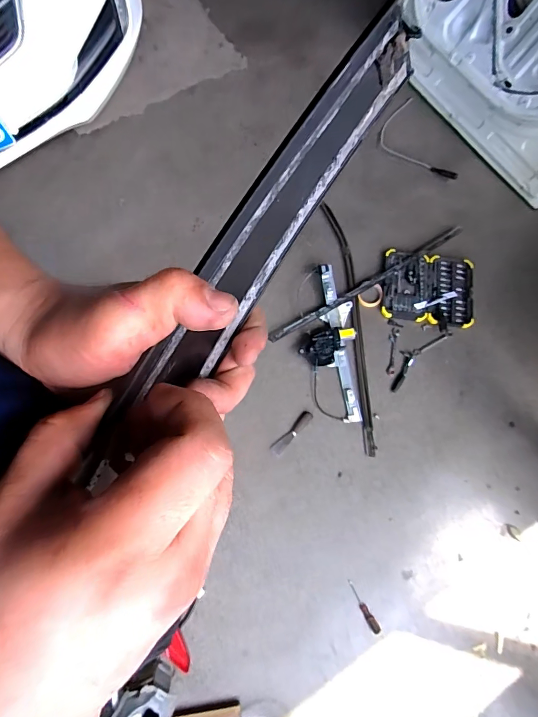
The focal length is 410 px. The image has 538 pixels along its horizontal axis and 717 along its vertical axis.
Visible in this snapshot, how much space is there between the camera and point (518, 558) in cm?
118.4

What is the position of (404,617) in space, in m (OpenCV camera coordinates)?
(0.378, 0.722, 1.149)

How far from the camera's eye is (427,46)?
1.54m

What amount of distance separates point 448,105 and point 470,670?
189.1 cm

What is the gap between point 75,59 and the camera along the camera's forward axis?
4.224 ft

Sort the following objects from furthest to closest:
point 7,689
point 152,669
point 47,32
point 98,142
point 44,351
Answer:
point 98,142
point 47,32
point 152,669
point 44,351
point 7,689

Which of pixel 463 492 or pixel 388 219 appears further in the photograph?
pixel 388 219

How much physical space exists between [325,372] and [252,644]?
2.623 ft

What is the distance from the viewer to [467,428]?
130.0cm

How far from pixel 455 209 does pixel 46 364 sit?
1660 millimetres

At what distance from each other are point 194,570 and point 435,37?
76.73 inches

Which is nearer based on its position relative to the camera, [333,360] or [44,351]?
[44,351]

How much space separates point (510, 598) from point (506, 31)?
1774 mm

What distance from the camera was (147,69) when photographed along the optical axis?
167.5 cm

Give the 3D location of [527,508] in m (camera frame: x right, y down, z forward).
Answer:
(0.776, 0.450, 1.235)

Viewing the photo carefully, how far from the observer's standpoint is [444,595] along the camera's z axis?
3.800 feet

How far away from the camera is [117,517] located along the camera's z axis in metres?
0.14

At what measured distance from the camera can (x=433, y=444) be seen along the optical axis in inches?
50.52

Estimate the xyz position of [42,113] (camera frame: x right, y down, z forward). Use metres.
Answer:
(-0.714, -0.772, 1.296)

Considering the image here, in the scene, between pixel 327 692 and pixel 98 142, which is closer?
pixel 327 692

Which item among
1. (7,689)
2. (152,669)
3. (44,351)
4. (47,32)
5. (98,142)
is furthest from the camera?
(98,142)

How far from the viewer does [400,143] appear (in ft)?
5.16

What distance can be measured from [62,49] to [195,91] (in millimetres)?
562
